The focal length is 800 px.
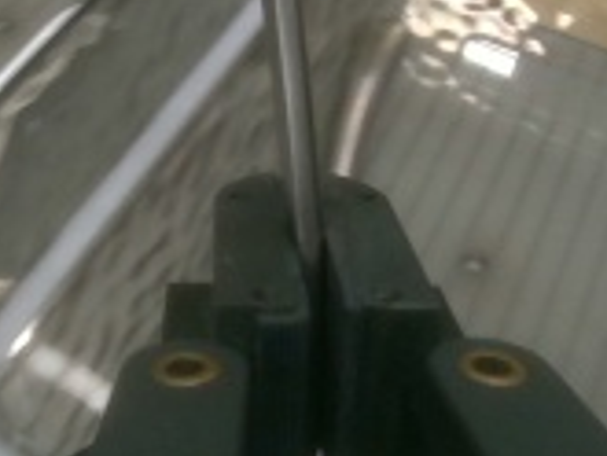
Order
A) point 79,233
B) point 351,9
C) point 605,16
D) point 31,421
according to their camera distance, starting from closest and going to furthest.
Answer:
point 31,421
point 79,233
point 351,9
point 605,16

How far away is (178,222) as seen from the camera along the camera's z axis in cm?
19.9

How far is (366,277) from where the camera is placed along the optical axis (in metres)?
0.080

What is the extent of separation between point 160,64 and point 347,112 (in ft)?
0.233

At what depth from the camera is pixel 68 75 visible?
0.216m

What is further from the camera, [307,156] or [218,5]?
[218,5]

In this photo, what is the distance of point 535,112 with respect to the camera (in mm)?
306

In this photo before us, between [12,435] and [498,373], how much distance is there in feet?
0.363

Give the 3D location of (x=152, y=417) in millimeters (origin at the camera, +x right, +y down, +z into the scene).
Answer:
(-12, 15, 62)

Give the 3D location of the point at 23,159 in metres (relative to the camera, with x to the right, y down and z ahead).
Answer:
(-0.077, -0.019, 0.214)

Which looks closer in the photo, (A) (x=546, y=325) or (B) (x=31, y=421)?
(B) (x=31, y=421)

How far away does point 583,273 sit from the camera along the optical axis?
272mm

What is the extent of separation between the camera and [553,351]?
25.7 centimetres

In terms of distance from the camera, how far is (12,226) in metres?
0.225

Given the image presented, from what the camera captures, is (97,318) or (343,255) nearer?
(343,255)

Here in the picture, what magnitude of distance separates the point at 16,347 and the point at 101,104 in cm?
10.5

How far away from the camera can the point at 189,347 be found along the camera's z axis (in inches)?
2.84

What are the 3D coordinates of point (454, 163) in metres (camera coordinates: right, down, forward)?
(0.053, -0.023, 0.290)

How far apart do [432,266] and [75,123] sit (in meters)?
0.123

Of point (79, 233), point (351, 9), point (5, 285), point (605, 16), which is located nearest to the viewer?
point (5, 285)

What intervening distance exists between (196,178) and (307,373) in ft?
0.435

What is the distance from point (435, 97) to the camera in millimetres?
304

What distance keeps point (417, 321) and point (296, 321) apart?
0.011 m
